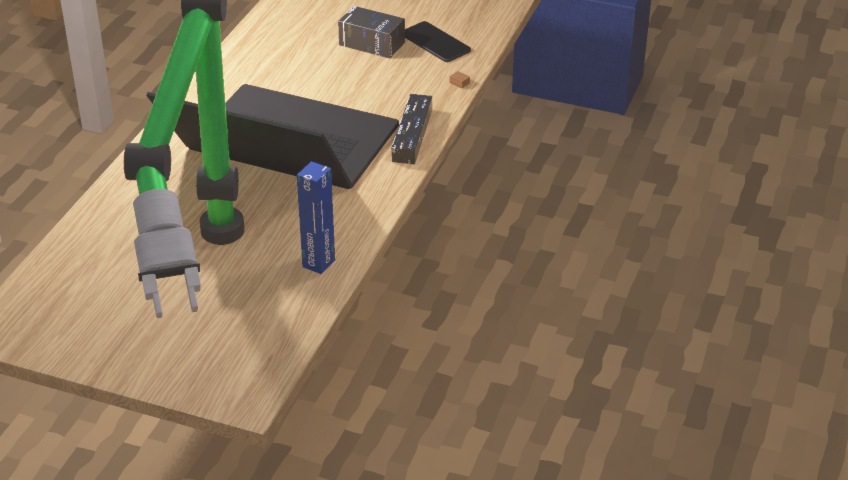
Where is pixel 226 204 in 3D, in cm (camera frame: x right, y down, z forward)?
(-35.6, -6.4, 270.7)

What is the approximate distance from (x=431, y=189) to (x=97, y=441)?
119.5 centimetres

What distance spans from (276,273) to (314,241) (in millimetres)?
101

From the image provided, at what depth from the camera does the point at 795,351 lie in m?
3.564

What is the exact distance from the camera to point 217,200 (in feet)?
8.838

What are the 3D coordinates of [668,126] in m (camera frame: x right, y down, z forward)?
(0.700, -0.325, 4.298)

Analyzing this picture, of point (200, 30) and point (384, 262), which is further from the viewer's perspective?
point (384, 262)

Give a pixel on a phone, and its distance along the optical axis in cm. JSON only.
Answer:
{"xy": [436, 41], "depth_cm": 328.2}

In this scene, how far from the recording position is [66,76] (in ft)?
14.760

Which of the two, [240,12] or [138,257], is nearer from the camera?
[138,257]

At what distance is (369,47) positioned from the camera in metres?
3.248

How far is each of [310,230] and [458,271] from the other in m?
1.206

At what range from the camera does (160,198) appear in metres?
2.405

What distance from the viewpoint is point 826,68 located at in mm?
4542

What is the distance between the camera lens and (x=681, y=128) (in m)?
4.291

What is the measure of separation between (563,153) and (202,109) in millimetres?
1771

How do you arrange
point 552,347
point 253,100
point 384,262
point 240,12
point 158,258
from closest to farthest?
point 158,258 → point 253,100 → point 552,347 → point 384,262 → point 240,12

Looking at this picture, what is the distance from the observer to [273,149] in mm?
2812
